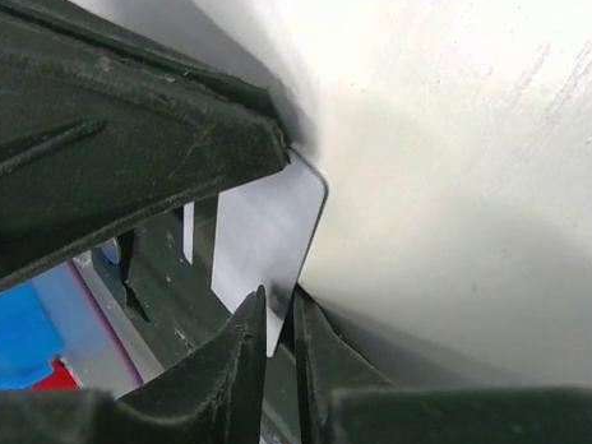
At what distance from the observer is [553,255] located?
3.03 inches

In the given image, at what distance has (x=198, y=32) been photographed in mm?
127

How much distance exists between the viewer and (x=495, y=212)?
8.2 cm

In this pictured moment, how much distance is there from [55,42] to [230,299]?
10.6cm

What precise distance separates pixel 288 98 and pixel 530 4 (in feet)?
0.180

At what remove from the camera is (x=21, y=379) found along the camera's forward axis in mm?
577

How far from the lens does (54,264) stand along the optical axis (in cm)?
11.1

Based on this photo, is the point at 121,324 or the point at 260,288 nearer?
the point at 260,288

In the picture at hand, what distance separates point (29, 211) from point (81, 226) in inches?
0.44

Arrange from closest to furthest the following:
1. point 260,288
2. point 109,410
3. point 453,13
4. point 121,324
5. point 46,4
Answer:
point 109,410 → point 453,13 → point 46,4 → point 260,288 → point 121,324

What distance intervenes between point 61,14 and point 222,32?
0.036 meters

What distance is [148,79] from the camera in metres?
0.094

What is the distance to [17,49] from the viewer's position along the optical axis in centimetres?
8.5

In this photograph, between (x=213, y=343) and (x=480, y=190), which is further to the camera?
(x=213, y=343)

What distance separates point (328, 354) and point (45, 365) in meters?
0.606

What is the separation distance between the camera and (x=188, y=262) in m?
0.193

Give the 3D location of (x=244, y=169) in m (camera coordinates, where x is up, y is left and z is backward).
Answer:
(0.011, 0.011, -0.106)

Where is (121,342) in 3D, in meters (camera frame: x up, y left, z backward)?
(-0.080, 0.115, -0.327)

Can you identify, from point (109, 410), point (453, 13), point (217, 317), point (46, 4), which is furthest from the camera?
point (217, 317)

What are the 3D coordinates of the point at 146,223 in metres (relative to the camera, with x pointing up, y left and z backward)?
(-0.001, 0.064, -0.214)

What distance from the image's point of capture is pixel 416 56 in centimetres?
8.2

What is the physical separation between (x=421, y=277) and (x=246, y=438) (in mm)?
47
